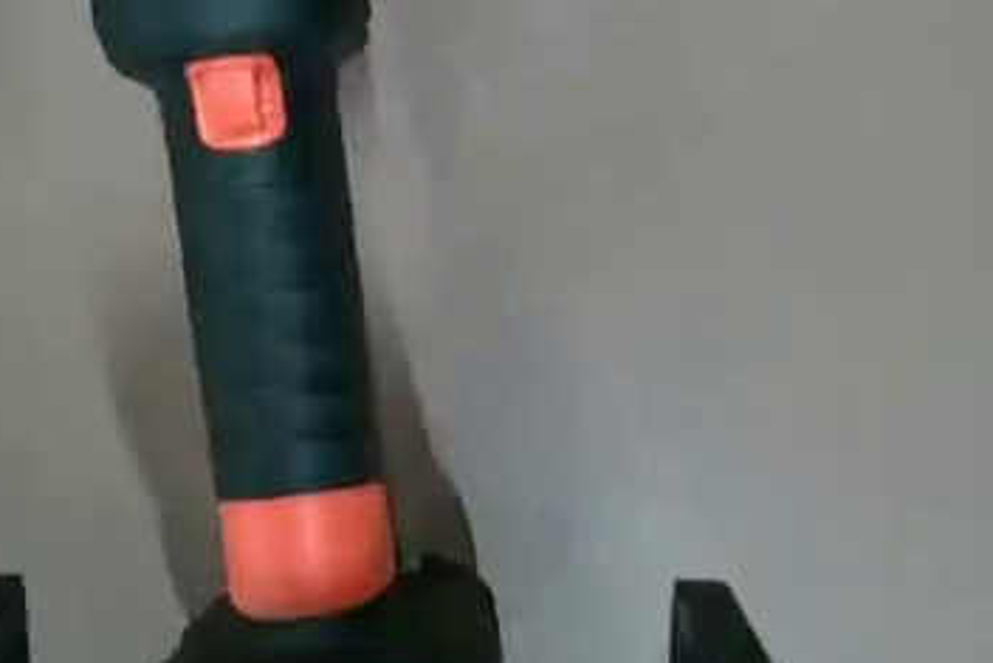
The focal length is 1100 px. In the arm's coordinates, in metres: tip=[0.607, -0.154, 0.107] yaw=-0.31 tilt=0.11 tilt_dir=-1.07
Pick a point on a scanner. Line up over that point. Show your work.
Scanner: pixel (283, 393)
Spot straight below the gripper: (354, 477)
Offset right in the image: about -0.012 m
Offset up in the image: about 0.016 m
Image right, in the arm's axes = (cos(yaw), sin(yaw)) = (cos(-0.31), sin(-0.31)) = (0.952, -0.305)
Image up, in the arm's axes = (-sin(yaw), cos(yaw)) = (0.305, 0.952)
Move = offset right * image right + offset up * image up = -0.012 * (0.952, -0.305) + 0.016 * (0.305, 0.952) = (-0.007, 0.019) m
Goal = tip + move = (0.607, -0.154) + (-0.007, 0.019) = (0.600, -0.135) m
Distance to move = sqrt((-0.007)^2 + 0.019^2) = 0.02025 m
Lined up already (within 0.02 m)? 0.02025 >= 0.02, so no
